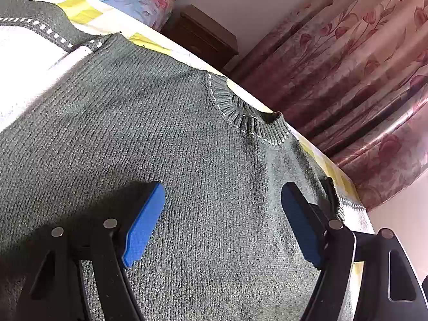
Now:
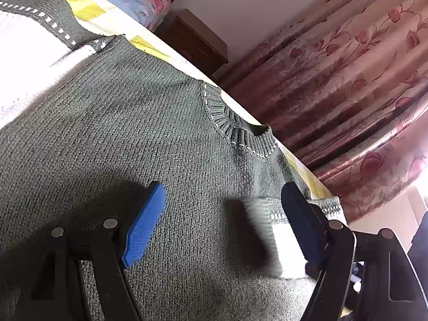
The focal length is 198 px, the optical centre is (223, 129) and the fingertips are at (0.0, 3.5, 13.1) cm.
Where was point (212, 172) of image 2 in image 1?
[220, 162]
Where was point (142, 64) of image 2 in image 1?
[142, 59]
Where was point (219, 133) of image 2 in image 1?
[227, 122]
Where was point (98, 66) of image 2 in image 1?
[94, 64]
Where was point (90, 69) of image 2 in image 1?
[86, 68]
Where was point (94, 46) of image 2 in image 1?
[89, 46]
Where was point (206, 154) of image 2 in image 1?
[213, 145]
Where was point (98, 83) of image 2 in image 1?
[96, 82]
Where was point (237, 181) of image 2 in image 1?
[248, 171]
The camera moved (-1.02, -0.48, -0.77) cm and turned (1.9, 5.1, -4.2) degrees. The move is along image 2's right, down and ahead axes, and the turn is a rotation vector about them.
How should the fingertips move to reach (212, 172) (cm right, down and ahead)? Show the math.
In image 1: (220, 162)
Lens distortion: small
With the camera's turn undone = (220, 162) rotated by (-1.9, -5.1, 4.2) degrees = (200, 168)
Parallax in x = 200 - 212 = -12 px
Pixels from centre = 200 - 223 = -23 px
Depth = (focal length · move right - pixels from centre · move ahead) / parallax = (198 · (-1.02) - (-23) · (-0.77)) / (-12) = (-201.96 - 17.71) / (-12) = -219.67 / (-12) = 18.3 cm
Right of the camera = (x - centre x) · depth / focal length = (212 - 223) · 18.3 / 198 = -1.0 cm
Down from the camera = (y - centre y) · depth / focal length = (172 - 129) · 18.3 / 198 = 4.0 cm
From the fingertips = (right, down, depth) - fingertips = (-1.0, 4.0, 18.3) - (0.0, 3.5, 13.1) = (-1.0, 0.5, 5.2) cm
If I closed now, would that point be between the fingertips? no
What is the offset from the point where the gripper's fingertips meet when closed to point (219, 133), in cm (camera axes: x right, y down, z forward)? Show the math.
In image 1: (227, 122)
Lens distortion: small
With the camera's turn undone = (227, 122) rotated by (-1.9, -5.1, 4.2) degrees = (210, 128)
Parallax in x = 210 - 219 = -9 px, too small to triangulate
Depth by eye ≈ 21.8 cm
Right of the camera = (x - centre x) · depth / focal length = (219 - 223) · 21.8 / 198 = -0.4 cm
Down from the camera = (y - centre y) · depth / focal length = (133 - 129) · 21.8 / 198 = 0.4 cm
From the fingertips = (right, down, depth) - fingertips = (-0.4, 0.4, 21.8) - (0.0, 3.5, 13.1) = (-0.4, -3.1, 8.7) cm
If I closed now, would that point be between the fingertips? no
